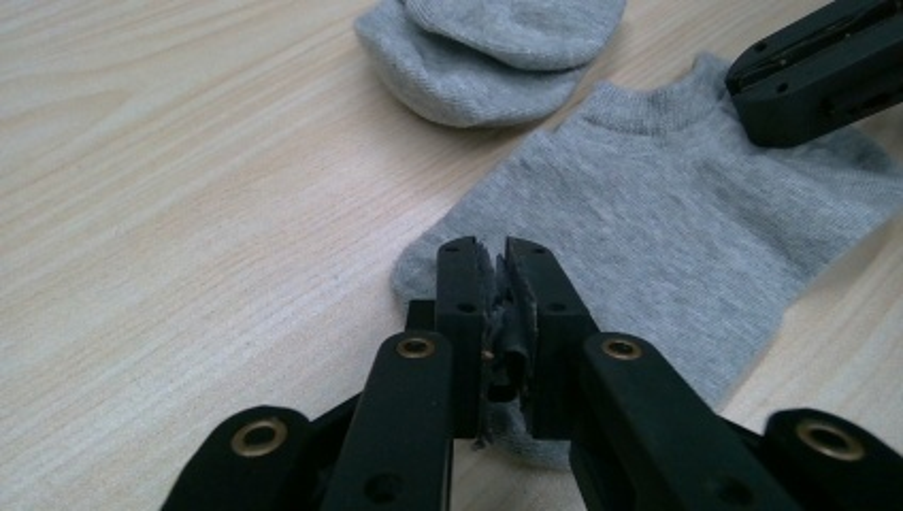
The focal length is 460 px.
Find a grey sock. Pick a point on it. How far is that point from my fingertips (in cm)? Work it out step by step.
Where the fingertips would meet: at (491, 286), depth ≈ 11.4 cm
Grey sock: at (684, 237), depth ≈ 12.8 cm
Forward = object depth − fingertip depth = 12.8 − 11.4 = 1.4 cm
Right of the fingertips ≈ 5.5 cm
Down from the fingertips ≈ -1.3 cm
Total distance = √(forward² + right² + down²) = √(1.4² + 5.5² + (-1.3)²) = 5.8 cm
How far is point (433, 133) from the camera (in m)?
0.145
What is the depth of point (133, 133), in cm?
14.1
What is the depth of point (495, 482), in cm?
9.8
